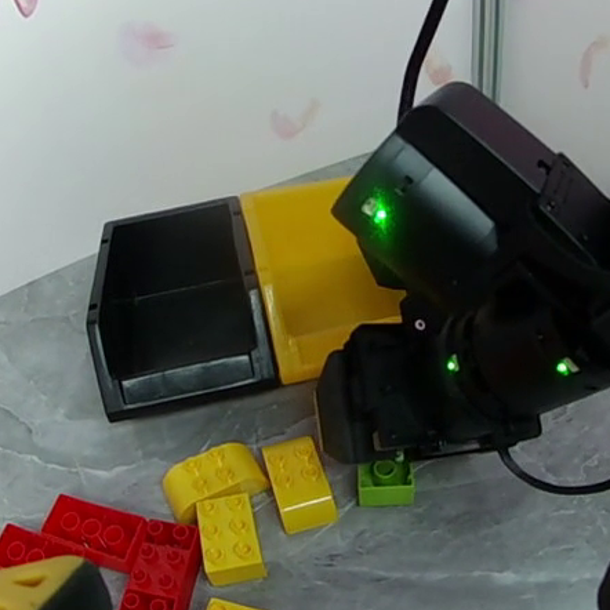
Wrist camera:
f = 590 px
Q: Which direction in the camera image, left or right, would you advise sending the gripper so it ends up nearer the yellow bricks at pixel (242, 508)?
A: left
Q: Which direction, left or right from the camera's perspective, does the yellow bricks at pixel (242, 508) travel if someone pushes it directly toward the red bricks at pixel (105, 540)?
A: left
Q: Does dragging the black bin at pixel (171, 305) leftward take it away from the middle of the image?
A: yes
